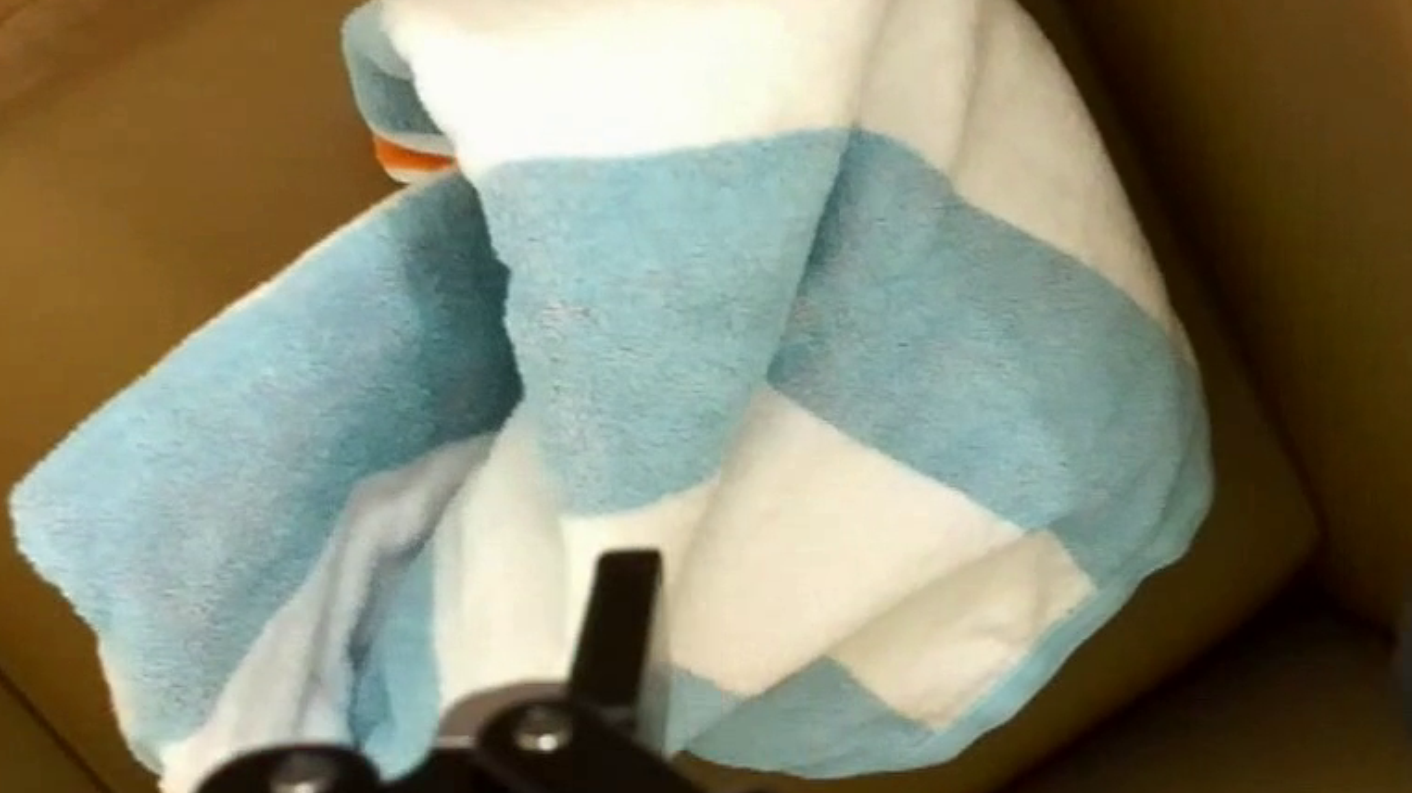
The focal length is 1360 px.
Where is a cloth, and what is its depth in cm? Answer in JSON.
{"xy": [651, 321], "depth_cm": 37.3}
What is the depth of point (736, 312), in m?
0.393
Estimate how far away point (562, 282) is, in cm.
36.3
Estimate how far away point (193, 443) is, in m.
0.378
